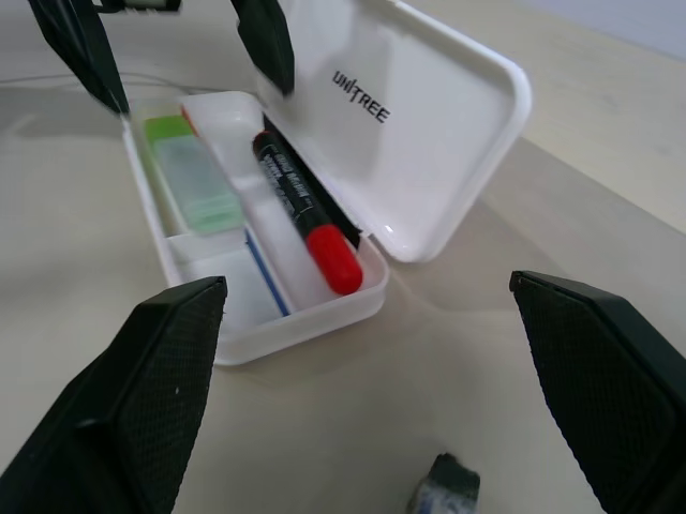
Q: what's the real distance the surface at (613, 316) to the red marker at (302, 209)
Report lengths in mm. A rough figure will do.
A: 149 millimetres
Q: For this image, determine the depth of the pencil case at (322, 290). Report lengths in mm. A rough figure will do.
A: 189 millimetres
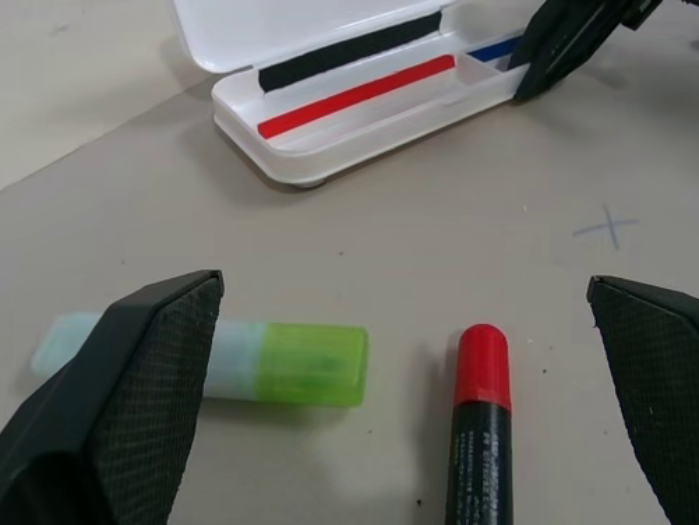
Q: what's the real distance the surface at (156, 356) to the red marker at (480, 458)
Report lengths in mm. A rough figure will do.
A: 107 millimetres
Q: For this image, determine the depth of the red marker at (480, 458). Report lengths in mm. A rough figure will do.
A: 151 millimetres
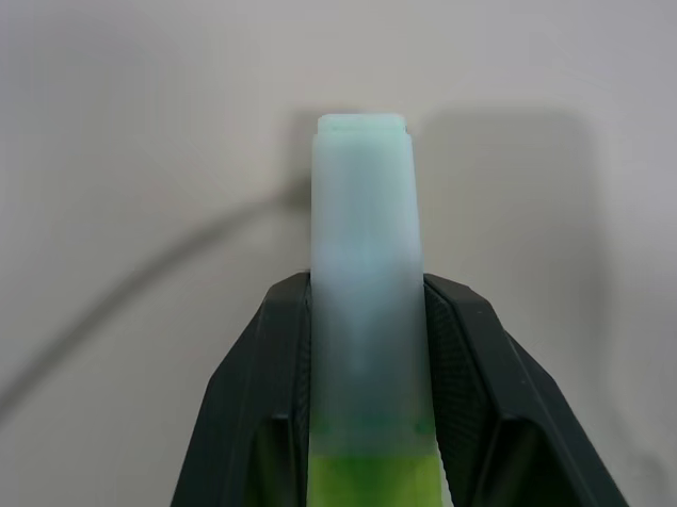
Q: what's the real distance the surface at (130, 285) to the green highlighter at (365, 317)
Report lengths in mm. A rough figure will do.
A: 60 millimetres
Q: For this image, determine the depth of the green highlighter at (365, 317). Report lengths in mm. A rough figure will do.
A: 83 millimetres
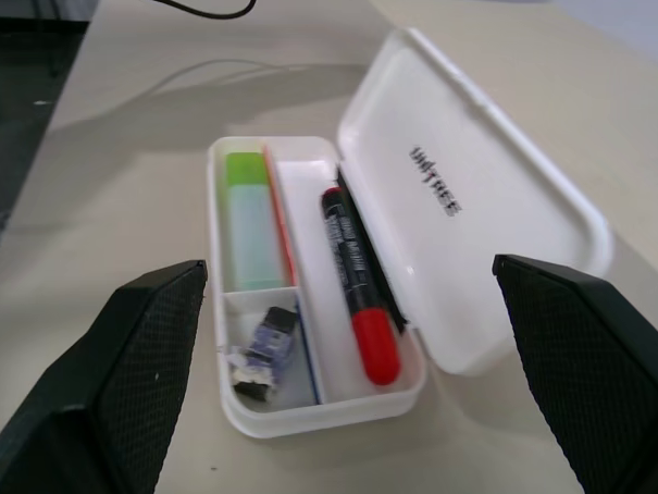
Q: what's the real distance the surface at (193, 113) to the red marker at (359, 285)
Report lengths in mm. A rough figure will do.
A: 225 millimetres
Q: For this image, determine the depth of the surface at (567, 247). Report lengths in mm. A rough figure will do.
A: 145 millimetres
